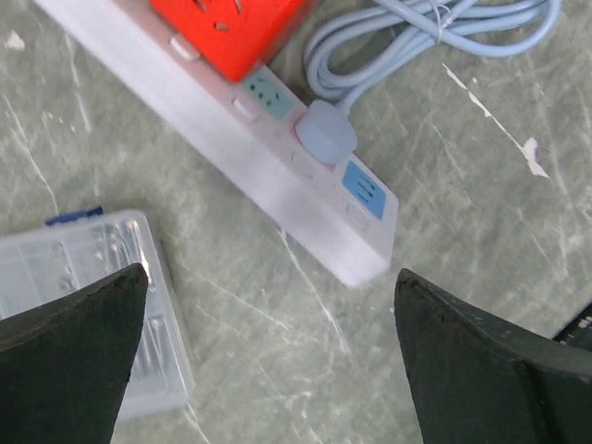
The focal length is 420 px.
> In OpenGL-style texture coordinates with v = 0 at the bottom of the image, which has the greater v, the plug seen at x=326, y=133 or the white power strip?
The plug.
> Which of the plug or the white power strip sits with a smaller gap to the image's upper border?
The plug.
